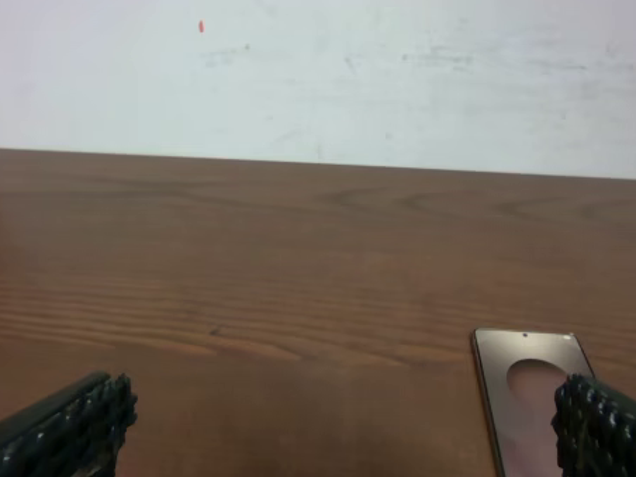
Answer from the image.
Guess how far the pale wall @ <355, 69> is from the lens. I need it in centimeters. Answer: 55.2 cm from the camera.
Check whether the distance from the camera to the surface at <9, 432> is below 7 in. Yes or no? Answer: yes
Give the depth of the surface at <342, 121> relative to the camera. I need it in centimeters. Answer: The surface at <342, 121> sits about 58.6 cm away.
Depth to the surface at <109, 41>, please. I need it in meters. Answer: Estimated at 0.566 m.
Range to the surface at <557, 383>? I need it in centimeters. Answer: The camera is 29.5 cm from the surface at <557, 383>.
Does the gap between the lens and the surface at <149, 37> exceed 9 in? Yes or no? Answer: yes
